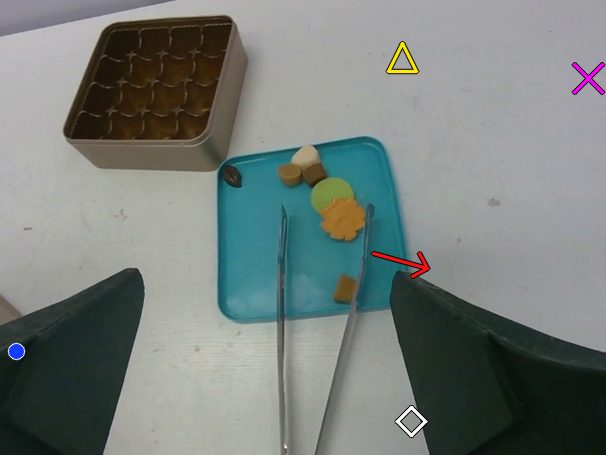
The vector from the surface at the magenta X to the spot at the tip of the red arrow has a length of 27.6 centimetres.
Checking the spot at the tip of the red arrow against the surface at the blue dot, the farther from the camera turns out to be the spot at the tip of the red arrow.
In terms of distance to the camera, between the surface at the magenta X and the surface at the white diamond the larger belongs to the surface at the magenta X.
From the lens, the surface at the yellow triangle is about 49.9 centimetres away.
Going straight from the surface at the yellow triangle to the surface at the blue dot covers 51.2 centimetres.
